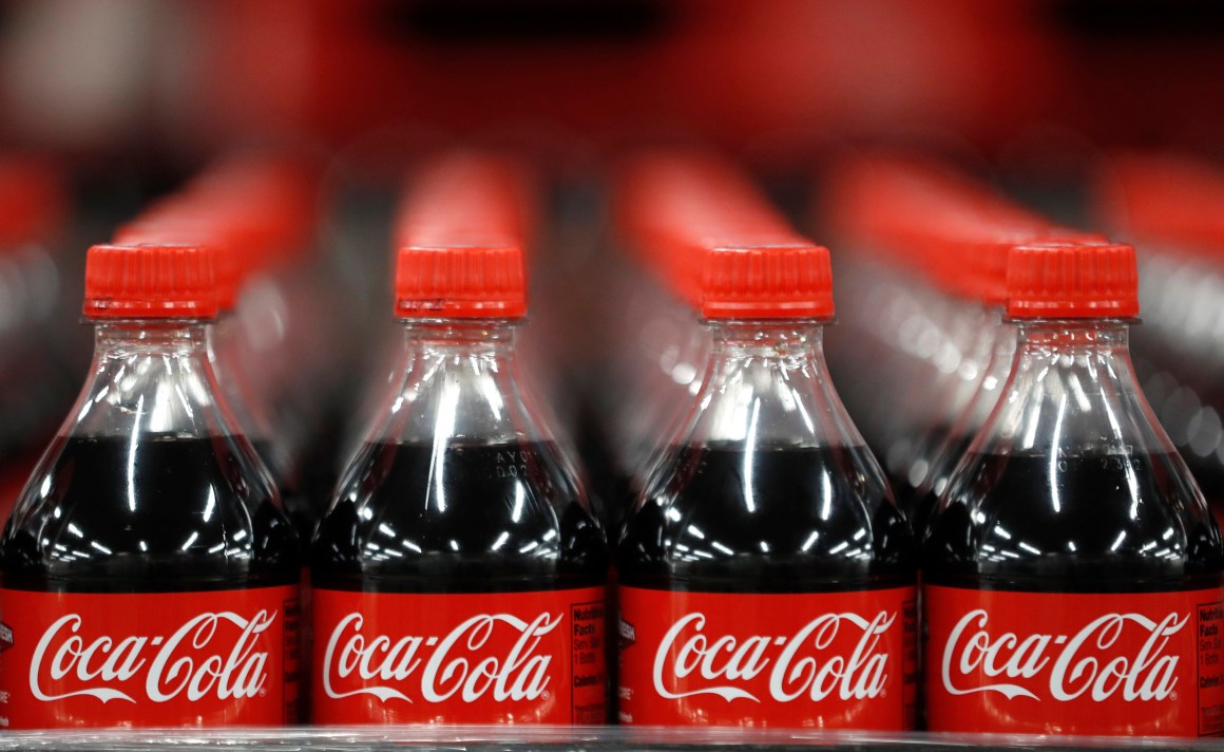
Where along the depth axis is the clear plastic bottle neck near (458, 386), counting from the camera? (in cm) 60.2 cm
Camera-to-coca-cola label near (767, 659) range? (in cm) 55.4 cm
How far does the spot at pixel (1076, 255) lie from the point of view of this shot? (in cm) 56.6 cm
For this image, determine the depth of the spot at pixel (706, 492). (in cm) 57.7 cm
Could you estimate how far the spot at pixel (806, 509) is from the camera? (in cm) 57.2 cm
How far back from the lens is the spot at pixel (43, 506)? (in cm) 57.6 cm
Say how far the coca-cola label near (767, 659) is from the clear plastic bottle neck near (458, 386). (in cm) 10.3 cm
